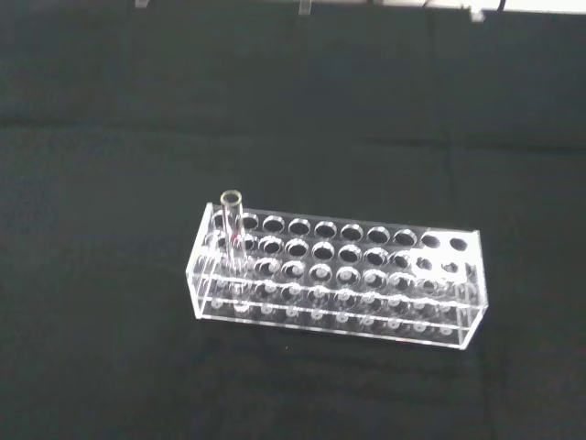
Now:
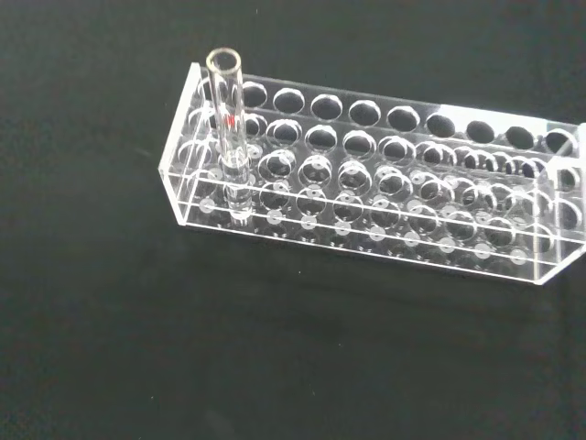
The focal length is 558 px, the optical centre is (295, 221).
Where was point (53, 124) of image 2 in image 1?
[103, 252]
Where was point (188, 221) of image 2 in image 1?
[203, 313]
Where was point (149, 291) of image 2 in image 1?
[175, 367]
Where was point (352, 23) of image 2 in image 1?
[318, 173]
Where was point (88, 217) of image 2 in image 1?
[129, 316]
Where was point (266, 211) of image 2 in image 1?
[261, 302]
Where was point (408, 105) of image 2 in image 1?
[355, 224]
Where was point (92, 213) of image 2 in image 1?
[133, 313]
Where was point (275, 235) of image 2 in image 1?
[267, 321]
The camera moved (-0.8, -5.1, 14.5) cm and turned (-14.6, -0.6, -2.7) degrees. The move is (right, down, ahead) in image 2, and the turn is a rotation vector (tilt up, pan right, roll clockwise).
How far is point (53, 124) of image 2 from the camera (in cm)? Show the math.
In image 1: (103, 252)
Lens distortion: small
Corrected for the turn = (103, 252) rotated by (14.6, 0.6, 2.7) degrees = (108, 99)
Shift in x = 108 - 53 = 55 px
Pixels from centre = 108 - 295 = -187 px
Depth = (focal length * move right - pixels from centre * move ahead) / shift = (558 * (-0.8) - (-187) * 14.5) / 55 = (-446.4 - (-2711.5)) / 55 = 2265.1 / 55 = 41.2 cm
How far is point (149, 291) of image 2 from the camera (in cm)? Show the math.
In image 1: (175, 367)
Lens distortion: small
Corrected for the turn = (175, 367) rotated by (14.6, 0.6, 2.7) degrees = (182, 216)
Shift in y = 216 - 291 = -75 px
Pixels from centre = 216 - 221 = -5 px
Depth = (focal length * move down - pixels from centre * move ahead) / shift = (558 * (-5.1) - (-5) * 14.5) / (-75) = (-2845.8 - (-72.5)) / (-75) = -2773.3 / (-75) = 37.0 cm
